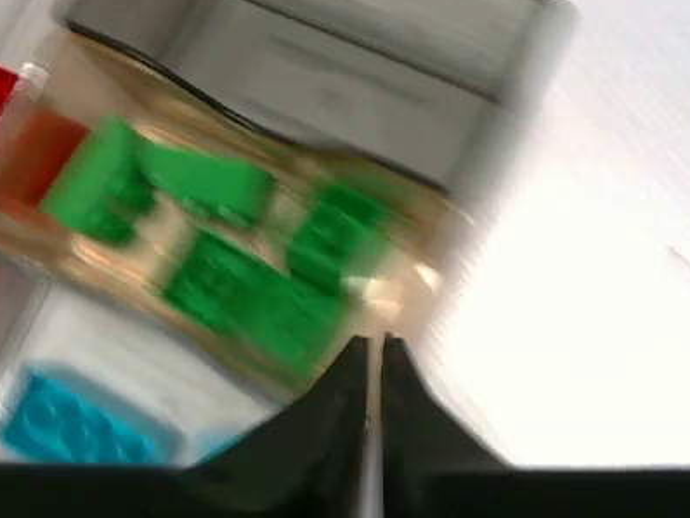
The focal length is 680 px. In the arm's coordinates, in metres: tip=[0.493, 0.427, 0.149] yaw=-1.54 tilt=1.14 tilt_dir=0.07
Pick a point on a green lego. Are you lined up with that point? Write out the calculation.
Green lego: pixel (227, 189)
Where the gripper would land if lowered vertically: (413, 398)
Gap right in the picture ≈ -0.070 m
Gap up in the picture ≈ 0.076 m
Picture right, in the arm's axes = (cos(yaw), sin(yaw)) = (cos(-1.54), sin(-1.54)) = (0.031, -1.000)
Picture up, in the arm's axes = (-sin(yaw), cos(yaw)) = (1.000, 0.031)
Move = gap right × picture right + gap up × picture up = -0.070 × (0.031, -1.000) + 0.076 × (1.000, 0.031) = (0.074, 0.072) m
Target = tip + move = (0.493, 0.427) + (0.074, 0.072) = (0.567, 0.499) m
Length of the move = √(0.074² + 0.072²) = 0.103 m
Lined up (within 0.02 m)? 0.103 ≥ 0.02, so no
